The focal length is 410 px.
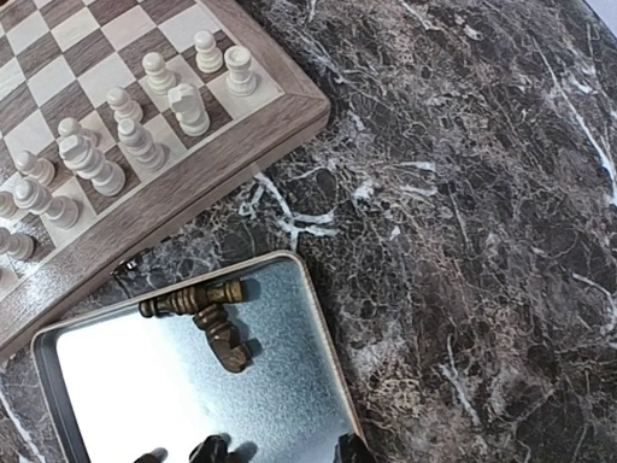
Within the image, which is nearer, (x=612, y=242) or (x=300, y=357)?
(x=300, y=357)

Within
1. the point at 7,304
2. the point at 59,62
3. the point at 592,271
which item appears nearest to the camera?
the point at 7,304

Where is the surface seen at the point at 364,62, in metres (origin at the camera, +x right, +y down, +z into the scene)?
(0.039, -0.115, 0.265)

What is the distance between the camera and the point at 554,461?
21.8 centimetres

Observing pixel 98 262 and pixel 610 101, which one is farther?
pixel 610 101

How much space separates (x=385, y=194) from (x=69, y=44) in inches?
9.04

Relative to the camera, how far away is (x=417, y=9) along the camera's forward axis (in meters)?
0.28

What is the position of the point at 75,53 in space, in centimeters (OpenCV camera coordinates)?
(-15.0, -11.8, 22.3)

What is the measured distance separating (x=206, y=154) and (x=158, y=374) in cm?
12.5

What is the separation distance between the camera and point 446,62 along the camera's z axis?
0.27 meters

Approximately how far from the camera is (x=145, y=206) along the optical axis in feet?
0.68

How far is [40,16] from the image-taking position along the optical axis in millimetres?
227

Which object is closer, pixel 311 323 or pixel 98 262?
pixel 98 262

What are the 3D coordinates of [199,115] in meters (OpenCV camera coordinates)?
(-0.055, -0.060, 0.200)

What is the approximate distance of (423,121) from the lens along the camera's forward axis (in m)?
0.26

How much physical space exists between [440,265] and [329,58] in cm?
15.3

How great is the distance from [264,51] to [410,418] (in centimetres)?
23.3

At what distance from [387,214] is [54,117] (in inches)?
8.34

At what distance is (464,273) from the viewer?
9.42 inches

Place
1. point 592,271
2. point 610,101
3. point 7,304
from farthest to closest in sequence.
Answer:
point 610,101 → point 592,271 → point 7,304

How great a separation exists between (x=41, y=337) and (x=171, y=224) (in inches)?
4.18

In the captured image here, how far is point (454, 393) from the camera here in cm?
22.4

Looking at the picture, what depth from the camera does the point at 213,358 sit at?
217 millimetres
